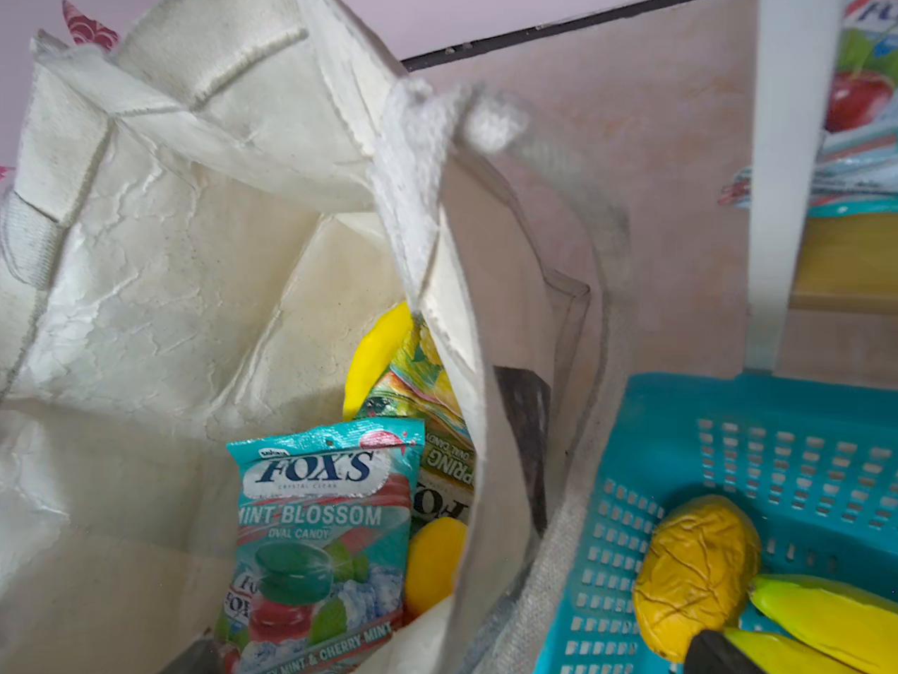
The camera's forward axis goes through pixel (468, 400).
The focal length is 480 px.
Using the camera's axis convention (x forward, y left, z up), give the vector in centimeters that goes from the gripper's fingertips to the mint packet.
(18.1, 7.7, -3.5)
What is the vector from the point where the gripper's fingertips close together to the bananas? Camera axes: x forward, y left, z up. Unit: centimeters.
(10.7, -18.9, -5.8)
